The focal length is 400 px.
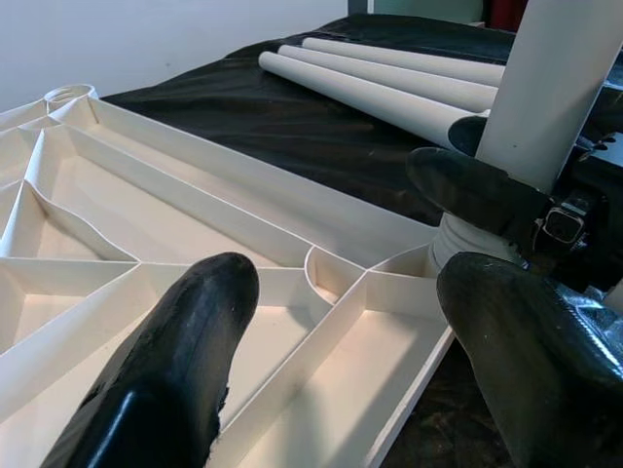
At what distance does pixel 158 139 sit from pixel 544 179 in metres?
0.335

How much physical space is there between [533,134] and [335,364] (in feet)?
0.451

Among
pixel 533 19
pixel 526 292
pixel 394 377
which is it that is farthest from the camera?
pixel 394 377

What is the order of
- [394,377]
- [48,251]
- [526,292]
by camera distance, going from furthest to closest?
[48,251], [394,377], [526,292]

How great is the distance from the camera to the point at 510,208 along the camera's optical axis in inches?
6.01

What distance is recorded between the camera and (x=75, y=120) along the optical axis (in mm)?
434

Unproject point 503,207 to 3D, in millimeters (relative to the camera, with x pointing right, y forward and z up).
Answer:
(73, 154, 10)

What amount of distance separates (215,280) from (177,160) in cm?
31.5

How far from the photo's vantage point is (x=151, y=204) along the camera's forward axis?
1.073 feet

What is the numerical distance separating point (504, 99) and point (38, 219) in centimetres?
32.2

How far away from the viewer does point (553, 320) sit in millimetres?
65

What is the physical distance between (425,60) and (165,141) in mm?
300

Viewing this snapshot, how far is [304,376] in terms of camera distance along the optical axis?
19.5cm

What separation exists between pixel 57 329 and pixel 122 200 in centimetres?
15.6

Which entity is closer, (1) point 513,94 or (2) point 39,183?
(1) point 513,94

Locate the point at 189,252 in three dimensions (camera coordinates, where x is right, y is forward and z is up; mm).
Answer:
(-90, 280, -13)

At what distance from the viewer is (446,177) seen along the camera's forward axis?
16.6 centimetres

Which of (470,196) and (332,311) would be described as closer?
(470,196)

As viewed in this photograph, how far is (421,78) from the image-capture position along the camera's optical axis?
16.79 inches

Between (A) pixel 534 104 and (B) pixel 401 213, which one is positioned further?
(B) pixel 401 213

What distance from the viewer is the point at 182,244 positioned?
0.287 meters

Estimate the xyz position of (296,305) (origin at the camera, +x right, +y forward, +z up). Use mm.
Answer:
(-11, 230, -42)

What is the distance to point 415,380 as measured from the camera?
7.26 inches
